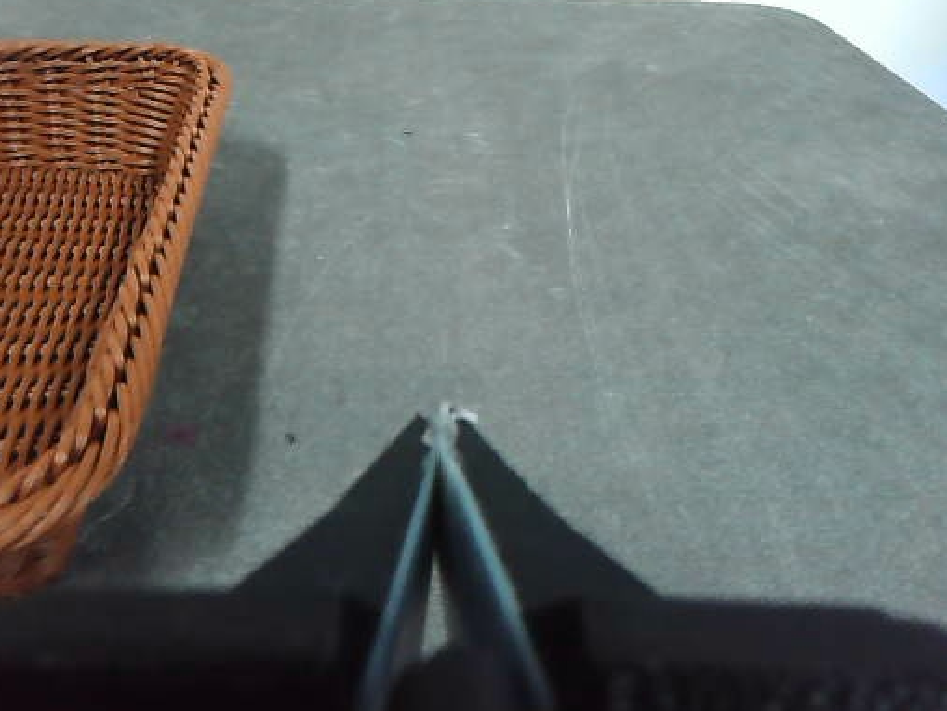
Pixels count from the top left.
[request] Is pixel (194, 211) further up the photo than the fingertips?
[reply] yes
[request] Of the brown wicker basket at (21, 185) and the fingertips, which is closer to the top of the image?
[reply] the brown wicker basket at (21, 185)
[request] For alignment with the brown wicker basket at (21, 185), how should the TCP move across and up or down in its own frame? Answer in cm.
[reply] 20 to the left; 3 down
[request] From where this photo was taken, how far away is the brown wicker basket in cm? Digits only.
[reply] 39
